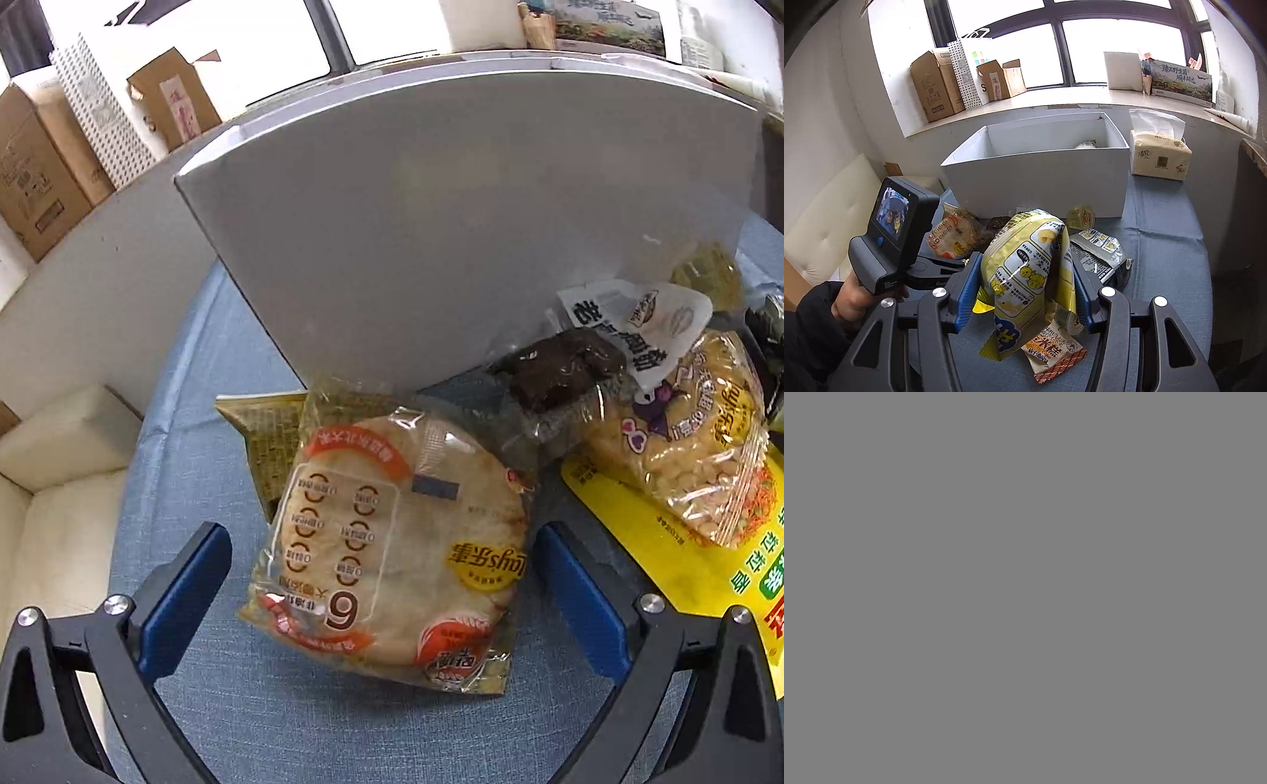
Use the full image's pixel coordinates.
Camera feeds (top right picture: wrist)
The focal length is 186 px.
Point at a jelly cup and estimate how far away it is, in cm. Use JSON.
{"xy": [1081, 215], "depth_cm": 25.5}
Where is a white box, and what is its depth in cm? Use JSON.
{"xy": [1041, 178], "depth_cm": 25.5}
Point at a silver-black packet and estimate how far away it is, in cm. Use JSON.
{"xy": [1101, 256], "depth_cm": 17.8}
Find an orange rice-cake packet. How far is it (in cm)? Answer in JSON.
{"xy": [1056, 353], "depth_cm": 13.8}
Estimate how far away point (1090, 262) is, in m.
0.176
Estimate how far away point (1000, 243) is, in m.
0.108
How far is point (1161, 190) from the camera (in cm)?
28.7
